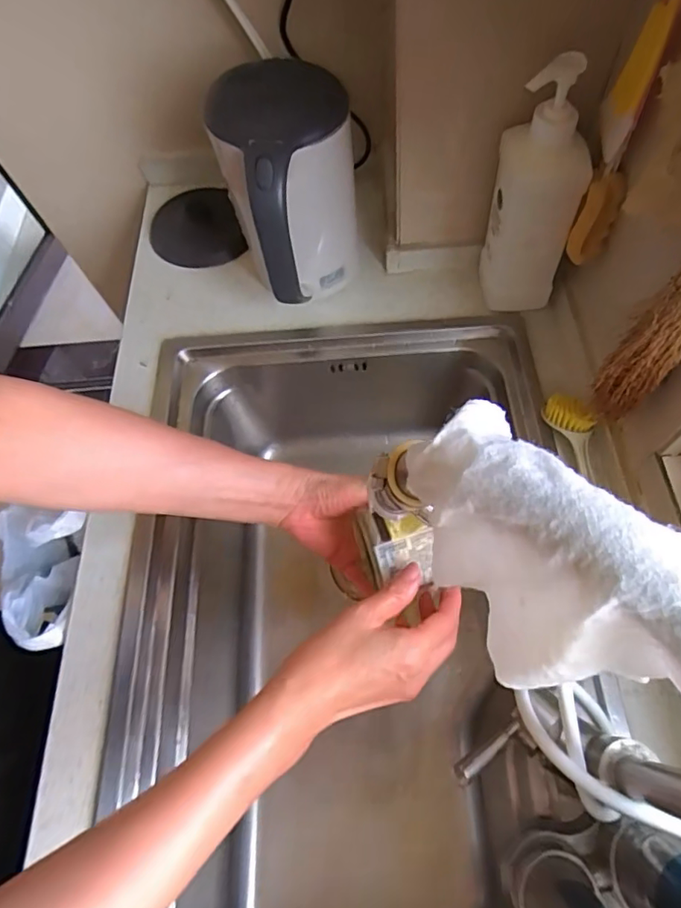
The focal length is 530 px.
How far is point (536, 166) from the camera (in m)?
0.536
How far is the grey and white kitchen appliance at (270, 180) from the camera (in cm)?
57.9
